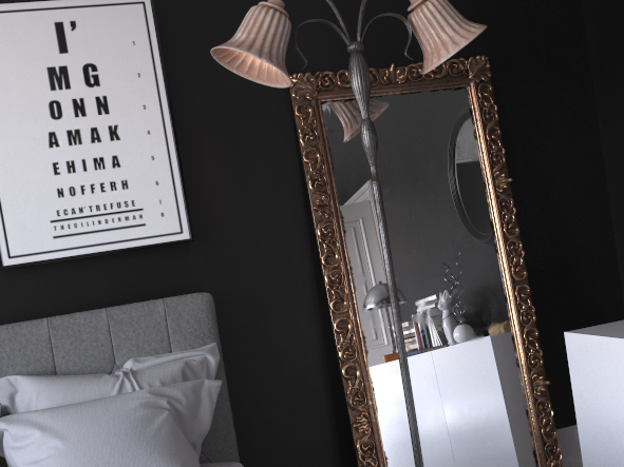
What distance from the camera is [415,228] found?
4302 millimetres

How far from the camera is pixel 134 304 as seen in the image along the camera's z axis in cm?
394

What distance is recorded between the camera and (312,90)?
4.23 m

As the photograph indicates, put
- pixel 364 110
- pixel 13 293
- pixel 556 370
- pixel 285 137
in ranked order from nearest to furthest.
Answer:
pixel 364 110
pixel 13 293
pixel 285 137
pixel 556 370

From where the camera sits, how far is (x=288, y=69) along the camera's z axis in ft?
14.1

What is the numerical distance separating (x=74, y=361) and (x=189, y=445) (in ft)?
2.21

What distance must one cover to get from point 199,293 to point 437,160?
4.18ft

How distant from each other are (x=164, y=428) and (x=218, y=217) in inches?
43.4

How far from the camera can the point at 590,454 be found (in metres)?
3.90

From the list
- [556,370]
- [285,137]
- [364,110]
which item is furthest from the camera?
[556,370]

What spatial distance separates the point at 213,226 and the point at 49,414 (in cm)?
114

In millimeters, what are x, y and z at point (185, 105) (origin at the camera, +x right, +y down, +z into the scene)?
(-547, -553, 4162)

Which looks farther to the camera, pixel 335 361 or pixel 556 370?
pixel 556 370

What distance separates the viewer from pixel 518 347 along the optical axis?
14.2ft

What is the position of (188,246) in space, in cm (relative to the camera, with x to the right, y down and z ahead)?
(-54, 6, 414)

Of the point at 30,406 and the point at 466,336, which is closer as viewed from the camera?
the point at 30,406

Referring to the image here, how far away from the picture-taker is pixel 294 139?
4.27m

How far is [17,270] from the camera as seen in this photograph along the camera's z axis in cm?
396

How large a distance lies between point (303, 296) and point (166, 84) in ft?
3.60

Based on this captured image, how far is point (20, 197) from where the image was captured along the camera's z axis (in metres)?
3.93

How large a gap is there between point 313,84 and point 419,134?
549 millimetres

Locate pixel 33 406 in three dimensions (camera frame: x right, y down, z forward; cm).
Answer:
(-106, 66, 364)
